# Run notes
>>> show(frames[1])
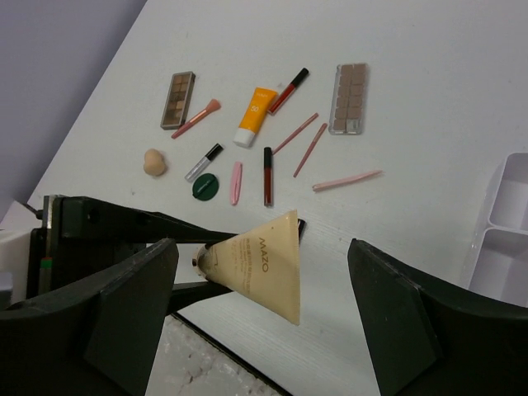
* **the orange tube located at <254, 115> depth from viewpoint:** 57.8 centimeters.
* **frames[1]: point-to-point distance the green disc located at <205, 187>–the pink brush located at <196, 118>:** 15.1 centimeters.
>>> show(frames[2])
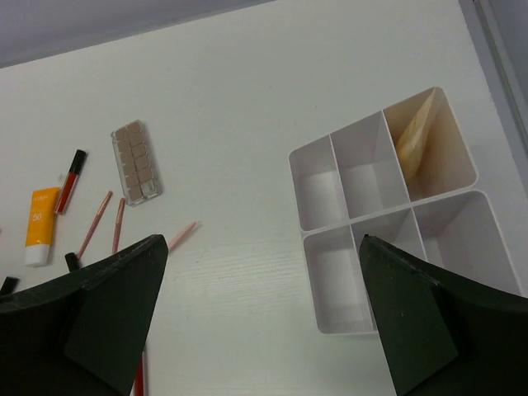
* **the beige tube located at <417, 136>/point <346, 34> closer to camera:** The beige tube located at <417, 136>.
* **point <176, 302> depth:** 40.0 centimeters.
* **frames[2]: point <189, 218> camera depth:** 43.2 centimeters.
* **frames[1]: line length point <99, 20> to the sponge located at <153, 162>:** 44.4 centimeters.
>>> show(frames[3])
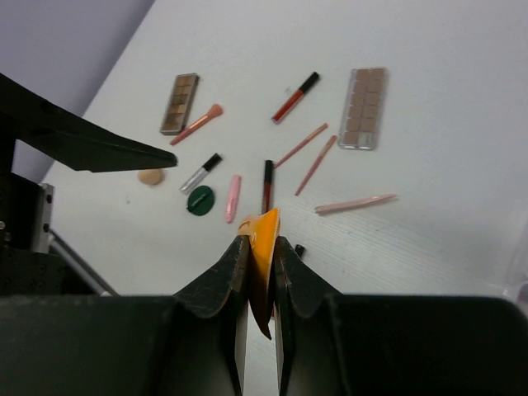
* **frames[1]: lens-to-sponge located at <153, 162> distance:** 61.1 centimeters.
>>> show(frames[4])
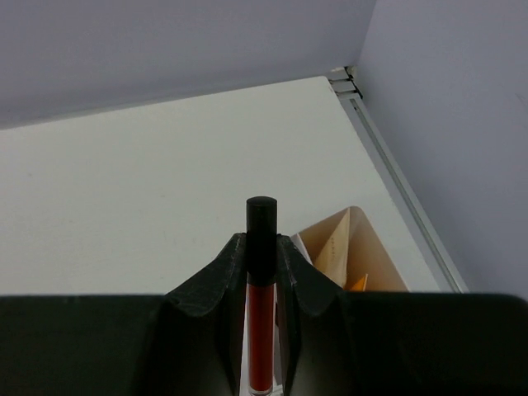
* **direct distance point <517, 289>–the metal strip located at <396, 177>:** 18.1 centimeters.
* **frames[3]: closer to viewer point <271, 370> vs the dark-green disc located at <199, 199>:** Point <271, 370>.
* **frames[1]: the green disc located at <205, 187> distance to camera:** 58.0 centimeters.
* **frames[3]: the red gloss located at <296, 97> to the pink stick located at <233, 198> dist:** 18.9 centimeters.
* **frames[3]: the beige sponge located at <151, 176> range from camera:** 57.0 centimeters.
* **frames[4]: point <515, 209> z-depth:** 31.3 centimeters.
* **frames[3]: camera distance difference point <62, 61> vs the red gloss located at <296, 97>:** 19.5 centimeters.
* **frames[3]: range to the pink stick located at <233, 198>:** 51.1 centimeters.
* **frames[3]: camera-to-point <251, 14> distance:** 63.5 centimeters.
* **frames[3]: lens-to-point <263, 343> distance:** 42.4 centimeters.
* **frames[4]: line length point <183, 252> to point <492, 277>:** 33.8 centimeters.
